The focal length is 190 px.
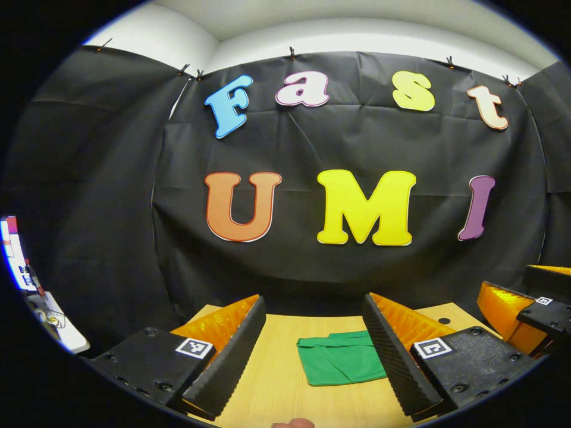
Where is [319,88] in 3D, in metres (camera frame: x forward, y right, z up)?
(0.617, 0.113, 0.592)

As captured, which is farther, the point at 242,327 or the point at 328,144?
the point at 328,144

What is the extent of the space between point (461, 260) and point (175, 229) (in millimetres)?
1204

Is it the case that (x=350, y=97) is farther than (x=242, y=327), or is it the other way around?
(x=350, y=97)

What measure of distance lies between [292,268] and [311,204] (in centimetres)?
28.0

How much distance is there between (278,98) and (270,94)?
0.049 meters

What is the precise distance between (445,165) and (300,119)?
0.617m

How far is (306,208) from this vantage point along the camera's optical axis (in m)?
0.666

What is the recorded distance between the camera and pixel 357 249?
0.635m

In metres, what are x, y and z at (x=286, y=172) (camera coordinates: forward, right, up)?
(0.681, 0.003, 0.171)

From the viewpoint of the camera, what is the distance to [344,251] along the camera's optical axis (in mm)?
643

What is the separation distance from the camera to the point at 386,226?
60.8 cm

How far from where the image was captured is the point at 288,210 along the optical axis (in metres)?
0.679

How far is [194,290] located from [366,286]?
0.758m

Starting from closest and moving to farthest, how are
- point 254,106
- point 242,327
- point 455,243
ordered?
point 242,327
point 455,243
point 254,106

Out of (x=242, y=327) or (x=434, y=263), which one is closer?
(x=242, y=327)

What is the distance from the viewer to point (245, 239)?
707mm

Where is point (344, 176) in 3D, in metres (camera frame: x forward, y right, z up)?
(0.628, 0.203, 0.149)

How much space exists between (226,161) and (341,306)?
0.812m

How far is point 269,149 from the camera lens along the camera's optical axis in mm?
689

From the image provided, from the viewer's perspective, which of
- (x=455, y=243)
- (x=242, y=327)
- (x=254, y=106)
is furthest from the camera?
(x=254, y=106)

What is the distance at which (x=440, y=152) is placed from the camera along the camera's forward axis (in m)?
0.534

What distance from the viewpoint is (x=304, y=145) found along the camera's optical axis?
0.657 m
